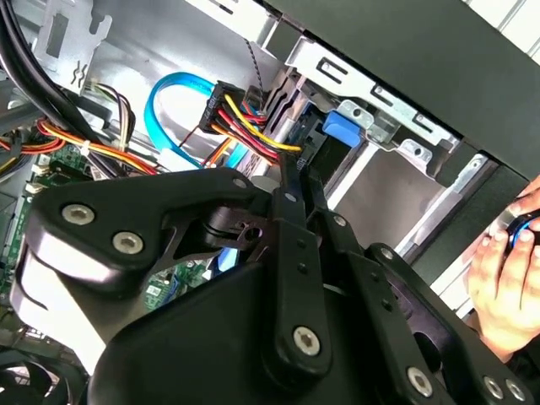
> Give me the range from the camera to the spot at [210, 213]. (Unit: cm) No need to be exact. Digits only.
11
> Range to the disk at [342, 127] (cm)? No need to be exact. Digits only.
14
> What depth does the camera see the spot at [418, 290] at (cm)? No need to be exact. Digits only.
10
